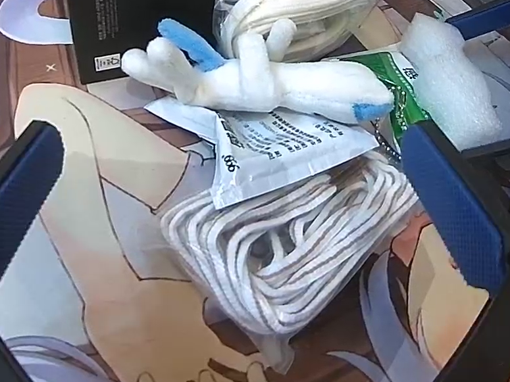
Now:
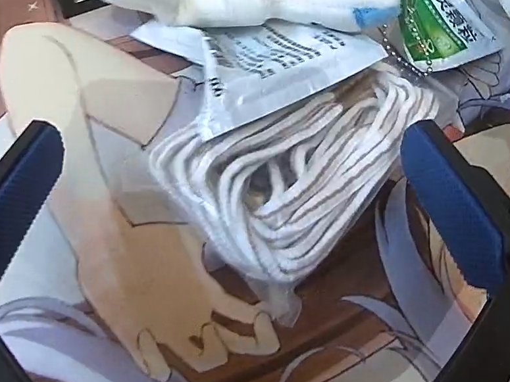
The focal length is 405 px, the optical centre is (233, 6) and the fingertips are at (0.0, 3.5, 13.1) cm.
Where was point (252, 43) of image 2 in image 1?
[259, 127]
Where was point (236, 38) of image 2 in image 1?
[244, 121]
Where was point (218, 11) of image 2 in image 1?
[233, 97]
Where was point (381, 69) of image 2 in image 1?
[372, 157]
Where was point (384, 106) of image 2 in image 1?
[373, 189]
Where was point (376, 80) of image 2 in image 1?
[367, 166]
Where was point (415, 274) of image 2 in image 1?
[394, 334]
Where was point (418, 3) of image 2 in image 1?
[407, 100]
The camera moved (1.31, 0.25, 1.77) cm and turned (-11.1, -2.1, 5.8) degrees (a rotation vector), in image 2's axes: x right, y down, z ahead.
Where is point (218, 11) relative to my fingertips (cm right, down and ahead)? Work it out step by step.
Match in image 1: (233, 97)
Lens distortion: small
Corrected for the turn = (233, 97) rotated by (11.1, 2.1, -5.8) degrees = (253, 16)
Disparity in x = 253 − 218 = 35 px
Pixels from centre = 253 − 233 = 20 px
Depth = (focal length × move right − pixels from centre × move ahead) / disparity = (405 × 1.31 − 20 × 1.77) / 35 = (530.55 − 35.4) / 35 = 495.15 / 35 = 14.1 cm
Right of the camera = (x − centre x) × depth / focal length = (218 − 233) × 14.1 / 405 = -0.5 cm
Down from the camera = (y − centre y) × depth / focal length = (11 − 6) × 14.1 / 405 = 0.2 cm
From the fingertips = (right, down, depth) − fingertips = (-0.5, 0.2, 14.1) − (0.0, 3.5, 13.1) = (-0.5, -3.3, 1.0) cm
Between the fingers? no
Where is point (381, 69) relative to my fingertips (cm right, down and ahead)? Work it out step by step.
Match in image 1: (372, 157)
Lens distortion: too large to triangulate
Depth ≈ 14.1 cm
Right of the camera ≈ 5.4 cm
Down from the camera ≈ 2.3 cm
From the fingertips = (right, down, depth) − fingertips = (5.4, 2.3, 14.1) − (0.0, 3.5, 13.1) = (5.4, -1.2, 1.0) cm
Between the fingers? no
